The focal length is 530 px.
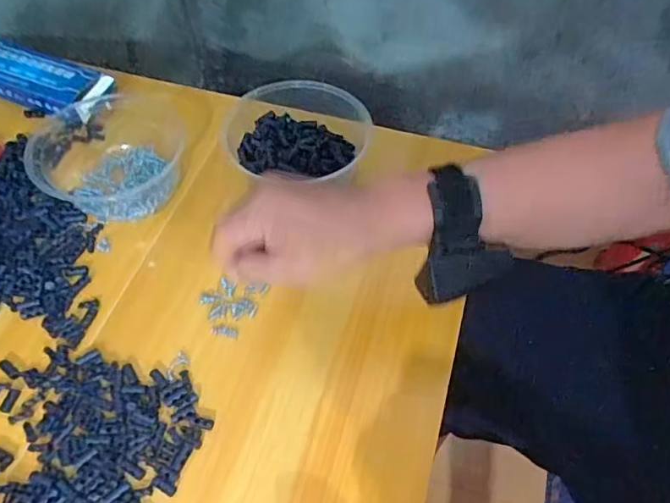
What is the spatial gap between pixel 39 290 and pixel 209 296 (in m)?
0.14

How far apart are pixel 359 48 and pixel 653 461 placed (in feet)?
2.46

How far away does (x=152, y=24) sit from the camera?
3.103 feet

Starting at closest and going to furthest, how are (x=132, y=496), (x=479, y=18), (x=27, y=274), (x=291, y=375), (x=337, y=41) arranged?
(x=132, y=496)
(x=291, y=375)
(x=27, y=274)
(x=479, y=18)
(x=337, y=41)

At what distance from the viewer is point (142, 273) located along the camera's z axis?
49.2 cm

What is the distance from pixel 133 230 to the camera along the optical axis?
20.11 inches

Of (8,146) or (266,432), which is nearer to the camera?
(266,432)

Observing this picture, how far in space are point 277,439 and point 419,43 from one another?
68.5 centimetres

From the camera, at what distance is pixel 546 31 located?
0.80 metres

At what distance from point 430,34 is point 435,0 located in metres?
0.08

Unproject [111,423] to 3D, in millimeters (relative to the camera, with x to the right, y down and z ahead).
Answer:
(-166, 131, 404)

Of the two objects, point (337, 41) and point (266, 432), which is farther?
point (337, 41)

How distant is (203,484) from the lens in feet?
1.24

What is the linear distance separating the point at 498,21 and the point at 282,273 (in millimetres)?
611

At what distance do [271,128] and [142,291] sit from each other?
197mm

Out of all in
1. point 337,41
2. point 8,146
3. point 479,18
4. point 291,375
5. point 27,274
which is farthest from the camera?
point 337,41

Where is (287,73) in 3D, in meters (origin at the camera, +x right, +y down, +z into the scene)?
(-0.081, -0.321, 1.003)

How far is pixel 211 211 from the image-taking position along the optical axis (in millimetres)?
507

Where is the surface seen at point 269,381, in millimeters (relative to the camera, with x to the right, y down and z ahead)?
(-51, 106, 425)

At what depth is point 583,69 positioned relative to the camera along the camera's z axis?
846 mm

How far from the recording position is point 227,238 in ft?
1.21

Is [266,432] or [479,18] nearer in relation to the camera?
[266,432]

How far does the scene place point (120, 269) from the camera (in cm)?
49.2
